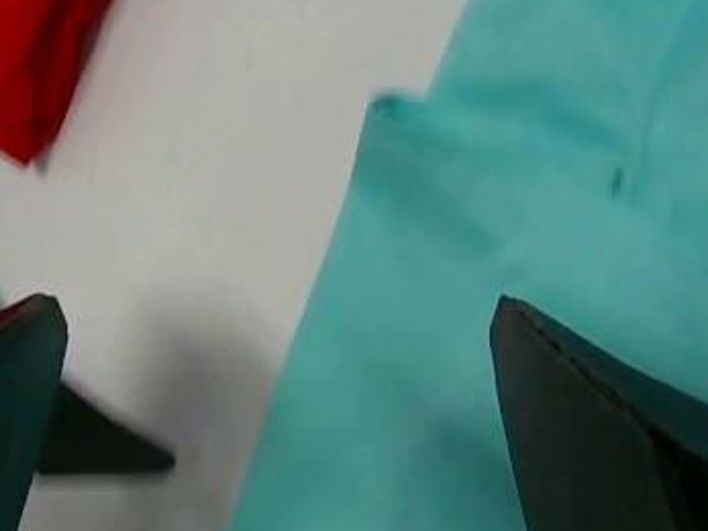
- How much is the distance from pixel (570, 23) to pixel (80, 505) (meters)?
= 0.317
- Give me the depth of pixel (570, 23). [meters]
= 0.270
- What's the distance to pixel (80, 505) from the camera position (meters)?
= 0.397
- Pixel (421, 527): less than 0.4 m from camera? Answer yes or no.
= yes
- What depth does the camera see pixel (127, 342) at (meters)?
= 0.389
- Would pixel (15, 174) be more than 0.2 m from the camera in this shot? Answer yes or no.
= yes
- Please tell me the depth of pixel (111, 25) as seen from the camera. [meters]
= 0.425
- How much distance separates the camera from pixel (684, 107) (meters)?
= 0.246
